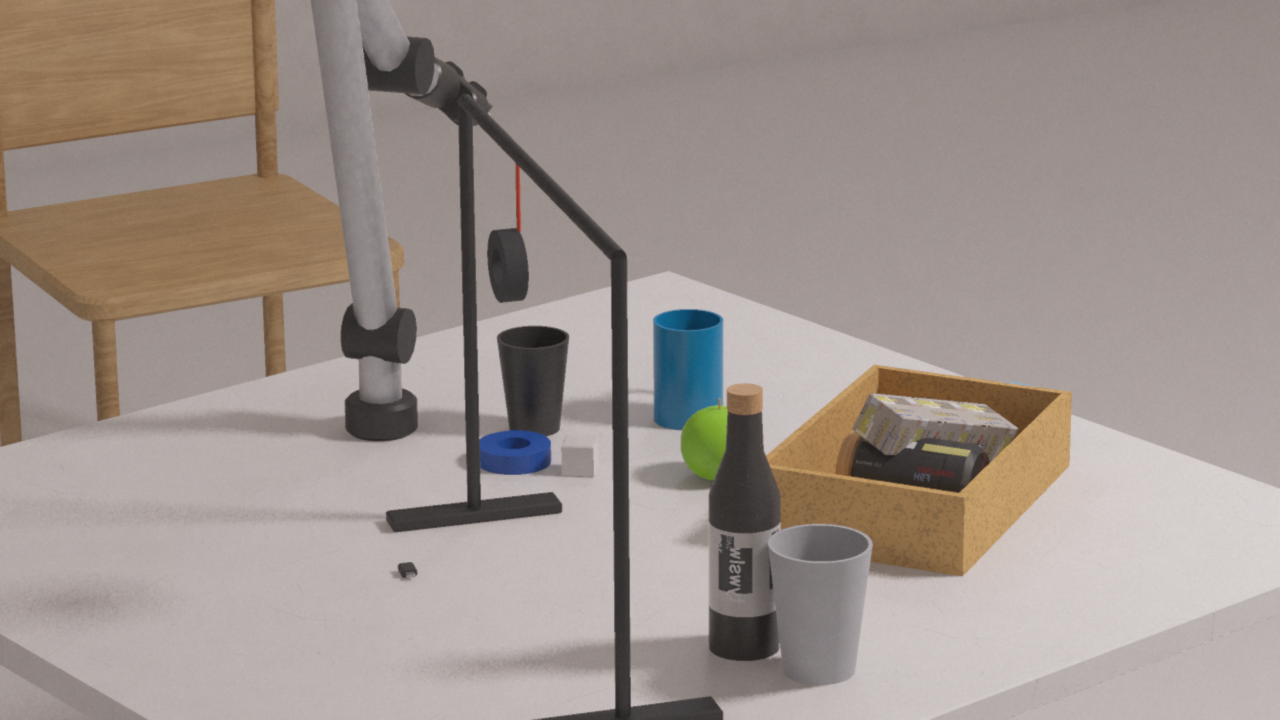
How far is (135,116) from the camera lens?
4.93 m

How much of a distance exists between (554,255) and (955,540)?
9.705ft

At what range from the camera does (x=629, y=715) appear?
118.95 inches

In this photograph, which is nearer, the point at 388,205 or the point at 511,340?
the point at 511,340

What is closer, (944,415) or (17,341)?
(944,415)

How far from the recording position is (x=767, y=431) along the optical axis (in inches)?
144.82

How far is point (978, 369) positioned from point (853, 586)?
8.608 feet

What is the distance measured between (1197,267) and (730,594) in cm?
313.7

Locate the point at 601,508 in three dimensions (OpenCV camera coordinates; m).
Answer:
(-0.036, 0.137, 3.487)

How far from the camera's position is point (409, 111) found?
707.1 centimetres

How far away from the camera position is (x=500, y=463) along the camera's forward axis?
11.707ft

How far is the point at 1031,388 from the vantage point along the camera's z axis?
11.706ft

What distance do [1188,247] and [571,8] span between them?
147.6 cm

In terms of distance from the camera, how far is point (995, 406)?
11.770 feet

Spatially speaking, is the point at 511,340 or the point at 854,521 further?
the point at 511,340

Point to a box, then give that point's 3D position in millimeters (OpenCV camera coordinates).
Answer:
[931,421], at (265, 56, 3426)

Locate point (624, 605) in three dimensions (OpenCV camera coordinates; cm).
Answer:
(-1.2, 19.5, 298.7)

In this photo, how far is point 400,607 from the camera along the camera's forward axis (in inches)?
128.65
